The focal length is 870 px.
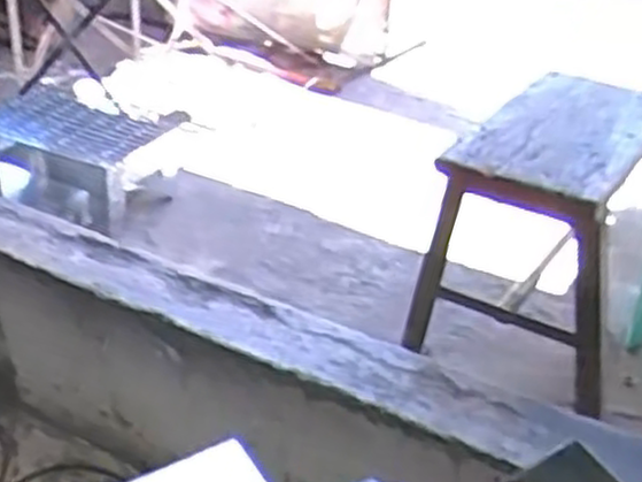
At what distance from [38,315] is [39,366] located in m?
0.12

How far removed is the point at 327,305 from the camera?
1.59 metres

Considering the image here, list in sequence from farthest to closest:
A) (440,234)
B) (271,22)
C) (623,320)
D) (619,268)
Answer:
(271,22), (619,268), (623,320), (440,234)

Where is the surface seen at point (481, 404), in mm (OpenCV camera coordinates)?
(221, 224, 1190)

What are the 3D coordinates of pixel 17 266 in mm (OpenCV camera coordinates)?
(-518, 43, 1509)

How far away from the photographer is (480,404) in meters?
1.19

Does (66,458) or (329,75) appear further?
(329,75)

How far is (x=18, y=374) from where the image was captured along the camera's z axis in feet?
5.46

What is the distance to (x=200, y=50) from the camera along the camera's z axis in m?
2.41

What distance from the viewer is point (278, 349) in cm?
129.2

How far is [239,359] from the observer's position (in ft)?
4.25

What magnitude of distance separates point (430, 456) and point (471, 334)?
35.0cm

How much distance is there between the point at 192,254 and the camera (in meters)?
1.72

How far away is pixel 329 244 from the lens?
5.636ft

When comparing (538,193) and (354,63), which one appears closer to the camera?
(538,193)

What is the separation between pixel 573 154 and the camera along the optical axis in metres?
1.24

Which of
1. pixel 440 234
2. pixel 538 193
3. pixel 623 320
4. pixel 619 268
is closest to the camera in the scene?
pixel 538 193

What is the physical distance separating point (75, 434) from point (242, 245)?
474 millimetres

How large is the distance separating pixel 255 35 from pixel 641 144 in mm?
1413

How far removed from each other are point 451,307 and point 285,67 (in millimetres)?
1182

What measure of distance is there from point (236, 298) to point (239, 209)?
42.8 cm

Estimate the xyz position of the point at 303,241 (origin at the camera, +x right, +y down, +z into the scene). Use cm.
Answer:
(-3.4, 0.0, 172.4)

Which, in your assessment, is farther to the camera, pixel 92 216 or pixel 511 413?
pixel 92 216
